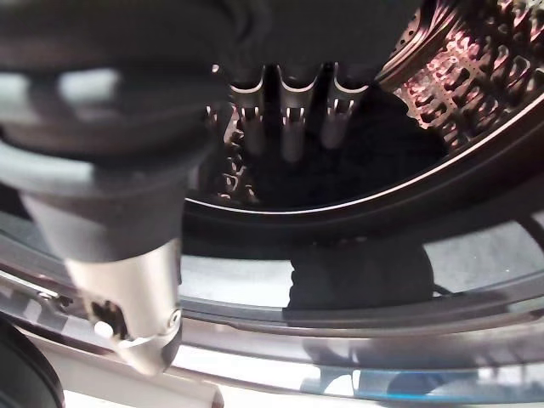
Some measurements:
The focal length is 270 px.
The picture puts the spot at pixel (516, 314) at a depth of 0.115 m.
Looking through the camera, the spot at pixel (317, 31) is about 0.063 m away.
Measured point to point, the spot at pixel (394, 201) and the spot at pixel (516, 314) are 0.097 m apart.
Depth comparison of the spot at pixel (240, 96) and the spot at pixel (203, 136): the farther is the spot at pixel (240, 96).
